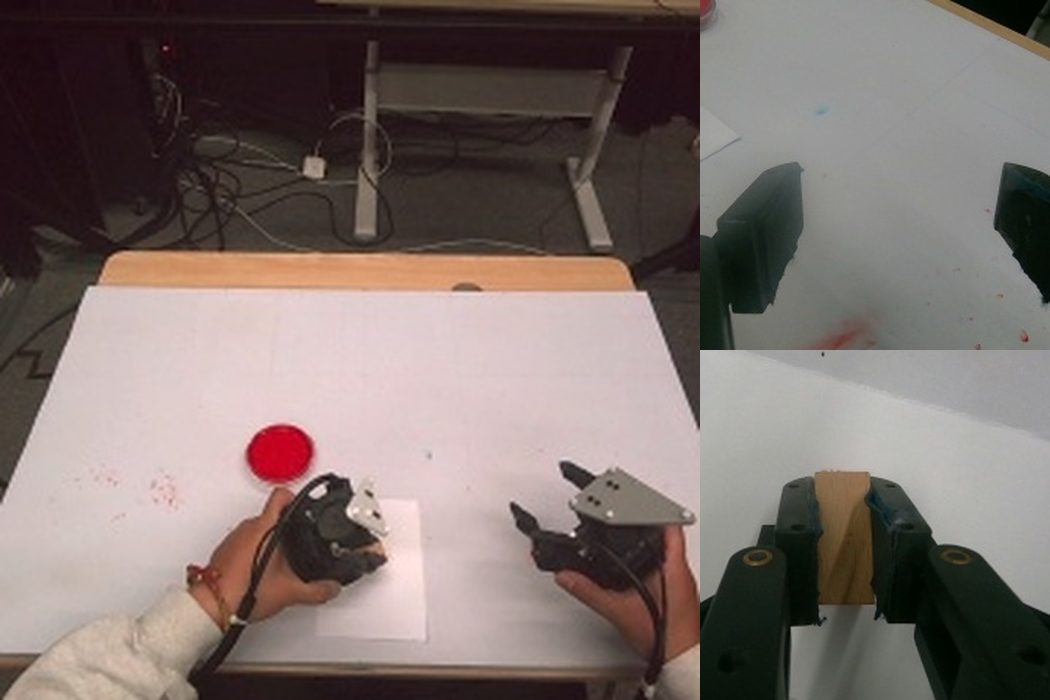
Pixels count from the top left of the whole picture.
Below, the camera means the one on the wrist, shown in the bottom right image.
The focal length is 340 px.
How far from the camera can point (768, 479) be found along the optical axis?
0.111m

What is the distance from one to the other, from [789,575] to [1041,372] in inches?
4.64

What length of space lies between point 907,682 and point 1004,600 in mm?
52

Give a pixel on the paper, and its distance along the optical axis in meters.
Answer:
(974, 498), 0.120 meters

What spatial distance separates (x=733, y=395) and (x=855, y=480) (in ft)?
0.186

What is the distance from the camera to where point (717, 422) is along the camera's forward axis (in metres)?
0.112

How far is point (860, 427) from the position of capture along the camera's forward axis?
4.70 inches

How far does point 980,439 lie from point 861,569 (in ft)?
0.209

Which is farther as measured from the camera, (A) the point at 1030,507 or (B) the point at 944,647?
(A) the point at 1030,507

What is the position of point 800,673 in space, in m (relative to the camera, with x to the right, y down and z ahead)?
(-0.023, 0.046, 0.101)

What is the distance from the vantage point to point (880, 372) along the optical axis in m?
0.125

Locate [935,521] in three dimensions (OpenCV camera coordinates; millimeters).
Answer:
(19, -1, 117)

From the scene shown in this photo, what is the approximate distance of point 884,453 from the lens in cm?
11.9

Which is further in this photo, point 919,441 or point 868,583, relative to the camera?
point 919,441

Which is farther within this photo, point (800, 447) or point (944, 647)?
point (800, 447)

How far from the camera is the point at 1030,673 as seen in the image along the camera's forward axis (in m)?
0.053

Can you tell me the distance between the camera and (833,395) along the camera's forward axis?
4.73 inches

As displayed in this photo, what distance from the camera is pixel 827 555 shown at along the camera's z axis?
3.87 inches

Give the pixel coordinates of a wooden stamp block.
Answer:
(844, 536)
